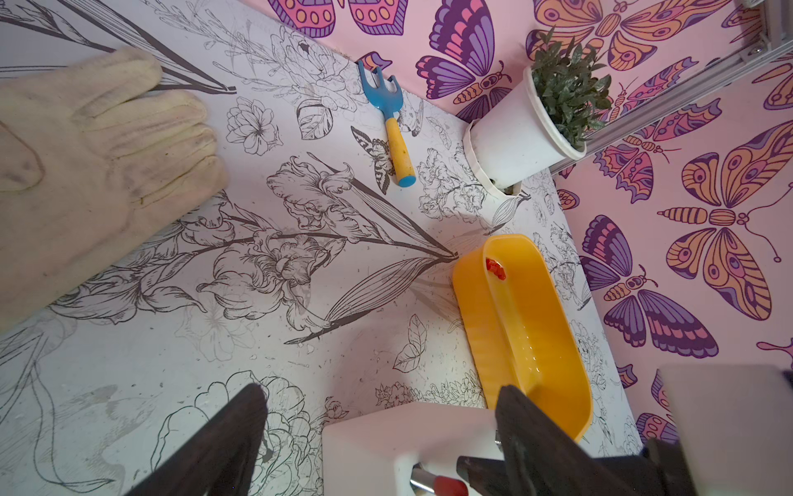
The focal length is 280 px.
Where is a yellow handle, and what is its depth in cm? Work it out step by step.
Pixel: (403, 166)
Edge pixels: (392, 117), (408, 186)
Apparent span = √((408 − 392)² + (186 − 117)²) = 71 px
Real span ≈ 10.5 cm
Depth = focal length × real span / apparent span = 280 × 10.5 / 71 = 41.4 cm
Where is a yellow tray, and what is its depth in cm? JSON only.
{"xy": [521, 342], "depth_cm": 43.9}
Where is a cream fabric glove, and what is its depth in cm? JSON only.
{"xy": [108, 162], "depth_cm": 20.5}
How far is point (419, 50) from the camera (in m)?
0.456
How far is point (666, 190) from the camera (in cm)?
61.8
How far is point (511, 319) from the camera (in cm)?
44.2
